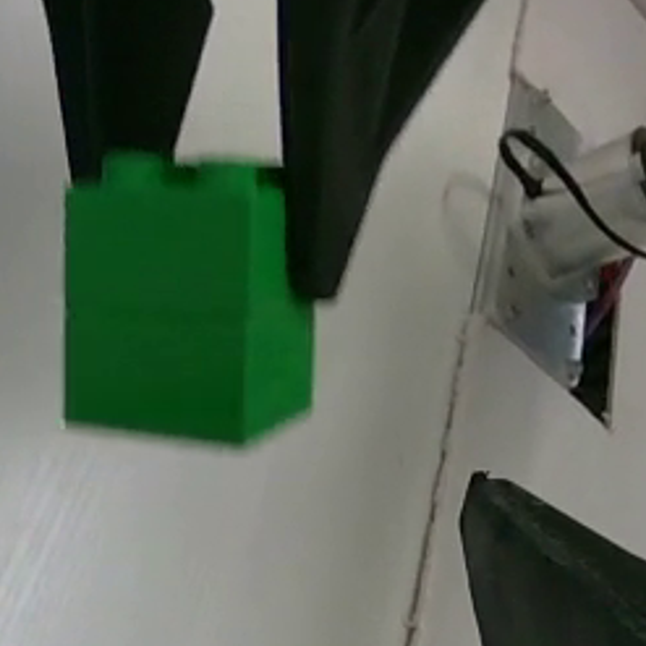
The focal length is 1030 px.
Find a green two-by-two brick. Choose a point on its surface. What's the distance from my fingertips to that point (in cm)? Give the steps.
Where the fingertips would meet: pixel (185, 505), depth: about 14.9 cm
Green two-by-two brick: pixel (189, 336), depth: about 15.5 cm
Ahead = object depth - fingertip depth = 15.5 - 14.9 = 0.6 cm
Right of the fingertips: about 0.0 cm
Down from the fingertips: about -2.5 cm
Distance = sqrt(ahead^2 + right^2 + down^2) = sqrt(0.6^2 + 0.0^2 + (-2.5)^2) = 2.6 cm
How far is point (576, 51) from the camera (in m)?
0.733
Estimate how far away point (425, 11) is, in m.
0.183
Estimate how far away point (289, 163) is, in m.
0.159
